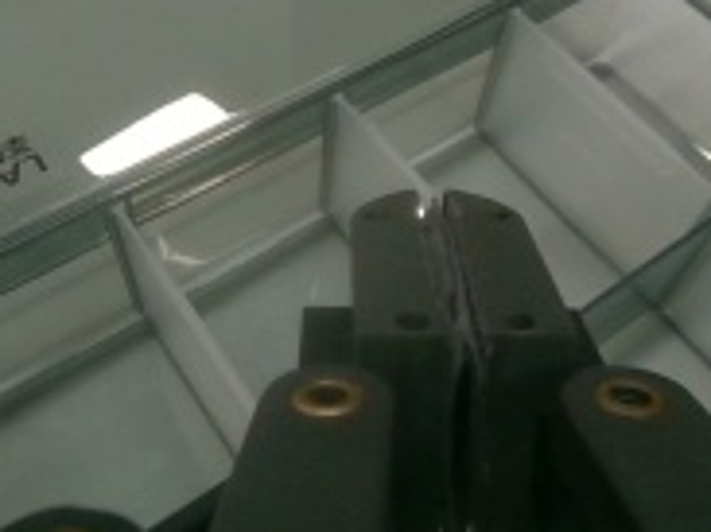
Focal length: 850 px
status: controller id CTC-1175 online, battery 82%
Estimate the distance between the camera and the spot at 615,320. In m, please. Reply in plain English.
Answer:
Along the camera's viewing axis, the spot at 615,320 is 0.173 m out.
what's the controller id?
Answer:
CTC-1175
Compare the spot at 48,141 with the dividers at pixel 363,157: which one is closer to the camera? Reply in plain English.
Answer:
Comparing the spot at 48,141 with the dividers at pixel 363,157, the nearer to the camera is the dividers at pixel 363,157.
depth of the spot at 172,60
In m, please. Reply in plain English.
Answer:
Judging by eye, the spot at 172,60 is 0.220 m from the camera.
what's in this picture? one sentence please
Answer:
a dark robot gripper is held over a clear container split into compartments by pale dividers, with a bright reflection on the shiny surface behind it.
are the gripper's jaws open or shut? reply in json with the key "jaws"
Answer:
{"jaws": "shut"}
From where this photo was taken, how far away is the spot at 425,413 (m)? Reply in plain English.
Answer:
The camera's distance to the spot at 425,413 comes out to 0.077 m.
